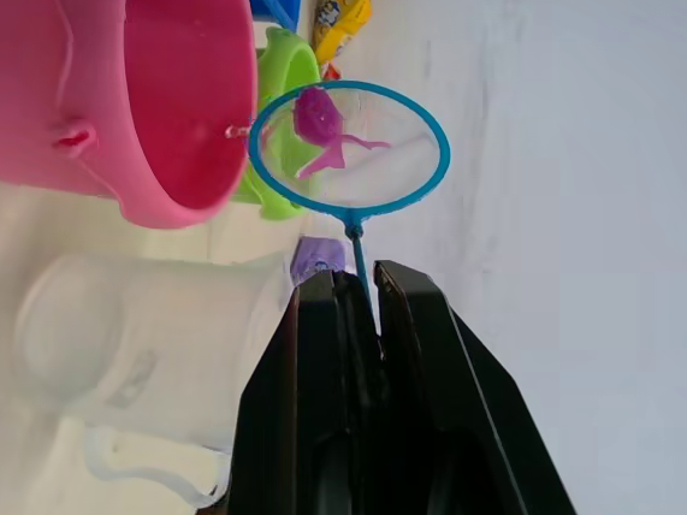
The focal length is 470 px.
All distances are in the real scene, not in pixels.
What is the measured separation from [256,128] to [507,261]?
0.65 meters

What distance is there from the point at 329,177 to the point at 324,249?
0.51 m

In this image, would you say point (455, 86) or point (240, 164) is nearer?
point (240, 164)

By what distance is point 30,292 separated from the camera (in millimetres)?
220

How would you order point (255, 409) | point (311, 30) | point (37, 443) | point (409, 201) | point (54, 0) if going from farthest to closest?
point (311, 30) > point (37, 443) > point (409, 201) > point (54, 0) > point (255, 409)

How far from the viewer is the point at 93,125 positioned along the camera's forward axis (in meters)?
0.12

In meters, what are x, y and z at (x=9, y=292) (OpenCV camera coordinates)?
(-0.154, 0.016, 0.210)

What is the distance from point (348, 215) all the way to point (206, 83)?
10.4 centimetres

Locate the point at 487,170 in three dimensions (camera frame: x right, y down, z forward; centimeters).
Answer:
(22.7, -13.8, 75.0)

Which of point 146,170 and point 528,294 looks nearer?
point 146,170

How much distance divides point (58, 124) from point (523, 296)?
73.1cm

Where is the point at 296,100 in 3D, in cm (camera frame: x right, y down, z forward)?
(-1.9, -6.4, 19.1)

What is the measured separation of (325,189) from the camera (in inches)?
6.89

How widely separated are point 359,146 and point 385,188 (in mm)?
24

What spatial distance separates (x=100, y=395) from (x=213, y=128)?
0.14 m

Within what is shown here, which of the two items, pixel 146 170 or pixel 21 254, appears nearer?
pixel 146 170

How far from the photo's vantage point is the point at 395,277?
8.1 centimetres

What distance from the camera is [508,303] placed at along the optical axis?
0.76 metres

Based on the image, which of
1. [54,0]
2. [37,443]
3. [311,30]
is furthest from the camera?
[311,30]

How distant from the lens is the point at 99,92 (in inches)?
4.78

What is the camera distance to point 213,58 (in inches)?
8.32

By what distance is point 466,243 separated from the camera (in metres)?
0.77

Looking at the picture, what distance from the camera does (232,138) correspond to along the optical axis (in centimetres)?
21.6
